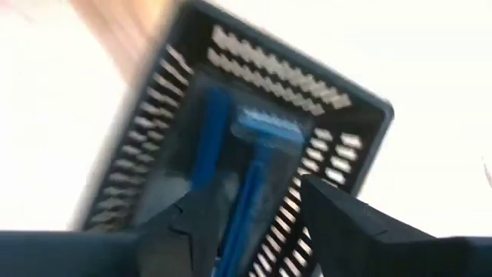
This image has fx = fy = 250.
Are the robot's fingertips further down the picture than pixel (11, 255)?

no

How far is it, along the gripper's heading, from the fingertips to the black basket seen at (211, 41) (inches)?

1.4

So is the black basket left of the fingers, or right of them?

left

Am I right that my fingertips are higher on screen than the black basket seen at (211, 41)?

no

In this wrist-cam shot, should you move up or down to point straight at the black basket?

up

